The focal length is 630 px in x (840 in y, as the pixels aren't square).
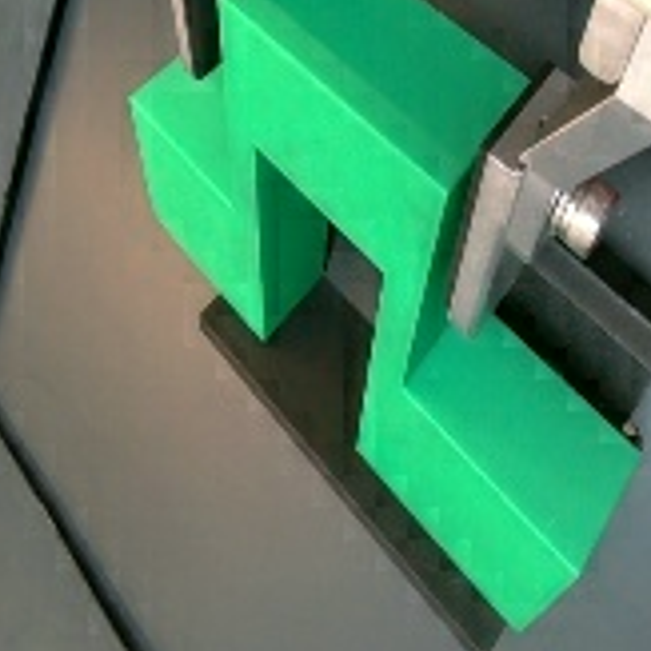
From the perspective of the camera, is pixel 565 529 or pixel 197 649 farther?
pixel 197 649

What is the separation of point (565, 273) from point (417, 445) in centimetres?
4.9

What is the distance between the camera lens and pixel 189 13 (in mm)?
147

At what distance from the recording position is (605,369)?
0.598 feet

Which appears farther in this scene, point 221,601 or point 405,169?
point 221,601

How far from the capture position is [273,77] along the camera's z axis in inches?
5.26

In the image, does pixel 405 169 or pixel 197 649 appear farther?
pixel 197 649

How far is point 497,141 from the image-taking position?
103 millimetres

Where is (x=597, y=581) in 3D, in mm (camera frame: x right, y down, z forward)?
(83, 58, 195)

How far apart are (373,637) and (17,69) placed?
0.249 metres

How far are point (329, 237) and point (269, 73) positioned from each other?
8.9 cm

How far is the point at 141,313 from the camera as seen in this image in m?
0.282

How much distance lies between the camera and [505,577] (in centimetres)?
16.3

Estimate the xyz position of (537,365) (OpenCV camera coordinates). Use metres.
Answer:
(0.054, 0.007, 0.160)

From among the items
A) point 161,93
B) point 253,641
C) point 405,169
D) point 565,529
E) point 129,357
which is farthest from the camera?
point 129,357

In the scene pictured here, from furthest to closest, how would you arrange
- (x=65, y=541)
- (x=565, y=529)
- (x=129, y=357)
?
(x=65, y=541) > (x=129, y=357) > (x=565, y=529)

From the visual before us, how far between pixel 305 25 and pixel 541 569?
10.7cm

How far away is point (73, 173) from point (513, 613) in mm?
242

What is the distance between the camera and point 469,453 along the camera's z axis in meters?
0.149

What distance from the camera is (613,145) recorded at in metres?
0.090

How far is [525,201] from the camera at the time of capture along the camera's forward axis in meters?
0.103

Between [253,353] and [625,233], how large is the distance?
117mm

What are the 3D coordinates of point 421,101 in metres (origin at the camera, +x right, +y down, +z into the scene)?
(0.018, -0.032, 0.119)
